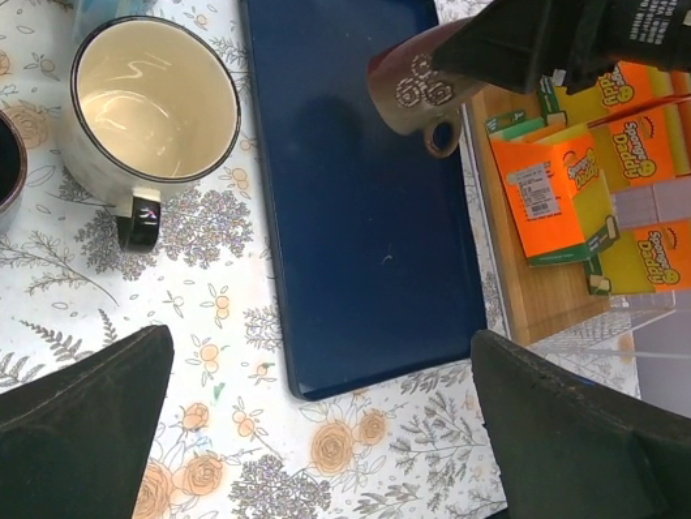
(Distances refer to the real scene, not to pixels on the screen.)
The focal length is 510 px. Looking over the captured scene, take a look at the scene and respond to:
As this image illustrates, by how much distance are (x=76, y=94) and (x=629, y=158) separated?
51.3cm

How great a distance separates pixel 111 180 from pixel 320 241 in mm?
180

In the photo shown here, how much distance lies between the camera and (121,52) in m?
0.272

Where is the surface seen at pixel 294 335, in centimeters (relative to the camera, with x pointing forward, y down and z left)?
(38.8, 5.8, 3.9)

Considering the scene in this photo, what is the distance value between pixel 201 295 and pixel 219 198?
2.81 inches

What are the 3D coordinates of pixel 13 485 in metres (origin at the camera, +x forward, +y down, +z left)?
(0.072, 0.034, 0.050)

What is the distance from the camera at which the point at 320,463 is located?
0.389m

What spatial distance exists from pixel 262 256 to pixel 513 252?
0.282 metres

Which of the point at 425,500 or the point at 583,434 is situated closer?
the point at 583,434

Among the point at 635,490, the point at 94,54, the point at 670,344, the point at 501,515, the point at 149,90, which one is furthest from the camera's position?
the point at 670,344

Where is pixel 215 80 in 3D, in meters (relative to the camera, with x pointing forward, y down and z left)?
(0.290, -0.102, 0.074)

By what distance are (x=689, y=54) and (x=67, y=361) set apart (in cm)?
38.9

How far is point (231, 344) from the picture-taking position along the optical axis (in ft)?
1.182

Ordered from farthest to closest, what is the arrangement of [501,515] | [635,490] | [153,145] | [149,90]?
[501,515] > [153,145] > [149,90] > [635,490]

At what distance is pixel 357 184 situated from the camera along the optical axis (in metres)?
0.444

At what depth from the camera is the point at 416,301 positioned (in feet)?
1.526

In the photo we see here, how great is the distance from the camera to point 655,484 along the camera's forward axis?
0.221 feet

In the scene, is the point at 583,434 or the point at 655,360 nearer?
the point at 583,434

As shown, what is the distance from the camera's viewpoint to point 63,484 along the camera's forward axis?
0.282 ft

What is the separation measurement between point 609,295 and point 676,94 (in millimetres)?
220

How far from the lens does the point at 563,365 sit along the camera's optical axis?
590 millimetres

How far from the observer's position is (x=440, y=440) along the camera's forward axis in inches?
18.29

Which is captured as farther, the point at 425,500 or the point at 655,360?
the point at 655,360
